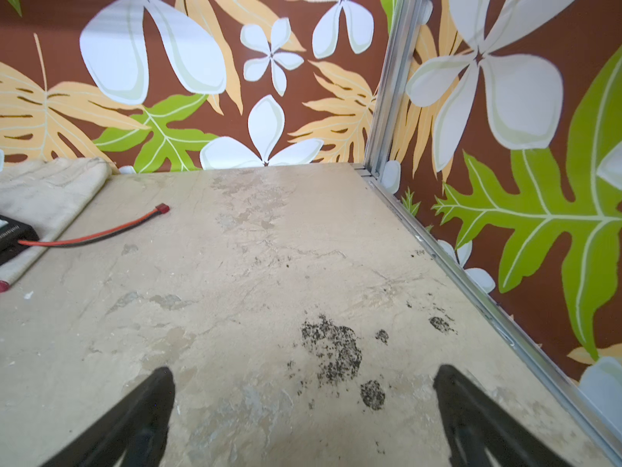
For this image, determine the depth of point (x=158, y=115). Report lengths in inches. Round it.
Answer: about 16 in
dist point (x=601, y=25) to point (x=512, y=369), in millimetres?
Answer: about 271 mm
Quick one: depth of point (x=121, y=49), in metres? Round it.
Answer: about 0.35 m
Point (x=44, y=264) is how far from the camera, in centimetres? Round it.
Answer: about 26 cm
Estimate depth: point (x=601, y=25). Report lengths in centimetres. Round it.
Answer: about 22 cm
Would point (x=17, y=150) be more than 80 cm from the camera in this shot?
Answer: no
